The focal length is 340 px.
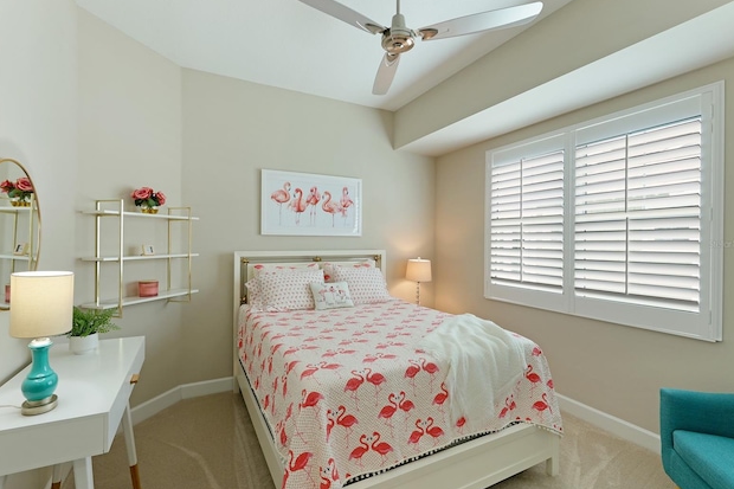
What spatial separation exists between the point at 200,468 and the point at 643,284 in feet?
10.2

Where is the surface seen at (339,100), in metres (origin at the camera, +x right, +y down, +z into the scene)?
(-0.30, -1.58, 3.70)

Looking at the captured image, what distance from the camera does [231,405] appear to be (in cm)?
291

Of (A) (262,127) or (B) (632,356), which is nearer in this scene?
(B) (632,356)

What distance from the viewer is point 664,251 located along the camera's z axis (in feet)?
7.23

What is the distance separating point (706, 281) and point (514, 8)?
1958mm

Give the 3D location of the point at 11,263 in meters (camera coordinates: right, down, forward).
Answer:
(-1.50, 0.08, 1.45)

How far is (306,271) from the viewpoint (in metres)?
3.15

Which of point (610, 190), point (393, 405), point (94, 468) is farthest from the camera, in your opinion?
point (610, 190)

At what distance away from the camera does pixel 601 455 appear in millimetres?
2176

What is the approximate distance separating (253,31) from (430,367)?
8.50 ft

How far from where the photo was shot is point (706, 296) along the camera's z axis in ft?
6.64

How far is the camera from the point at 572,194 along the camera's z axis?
2.75 m

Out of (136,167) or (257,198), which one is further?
(257,198)

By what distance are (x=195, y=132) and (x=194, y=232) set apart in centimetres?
91

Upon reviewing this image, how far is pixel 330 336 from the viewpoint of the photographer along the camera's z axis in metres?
2.13

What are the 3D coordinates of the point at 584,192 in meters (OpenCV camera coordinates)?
(1.74, -0.42, 2.68)

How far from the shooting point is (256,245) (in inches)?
131

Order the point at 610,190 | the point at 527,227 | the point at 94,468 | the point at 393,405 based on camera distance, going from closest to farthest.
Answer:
the point at 393,405 < the point at 94,468 < the point at 610,190 < the point at 527,227

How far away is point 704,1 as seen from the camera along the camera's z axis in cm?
160

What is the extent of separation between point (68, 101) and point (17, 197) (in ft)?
3.23

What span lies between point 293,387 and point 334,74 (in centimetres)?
272

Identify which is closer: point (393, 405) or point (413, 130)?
point (393, 405)
